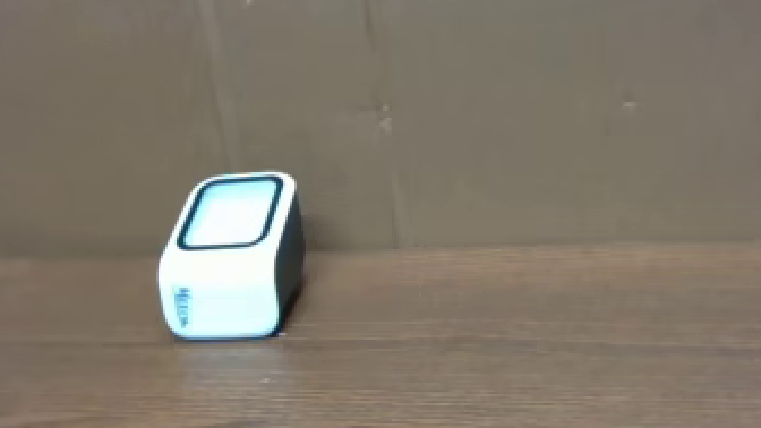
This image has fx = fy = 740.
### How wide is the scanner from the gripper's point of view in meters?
Roughly 0.109 m.

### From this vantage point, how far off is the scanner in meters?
About 0.525 m.

